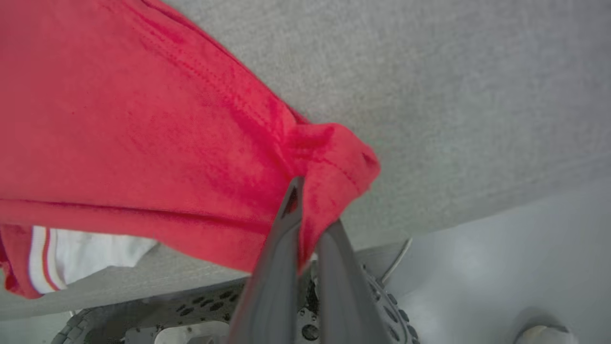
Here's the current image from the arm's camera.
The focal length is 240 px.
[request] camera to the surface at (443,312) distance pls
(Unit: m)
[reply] 0.352 m
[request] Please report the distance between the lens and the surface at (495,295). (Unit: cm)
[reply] 33.3 cm
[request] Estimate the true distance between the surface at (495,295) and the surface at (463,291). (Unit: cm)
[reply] 4.8 cm
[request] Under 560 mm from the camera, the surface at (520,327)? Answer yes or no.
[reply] yes
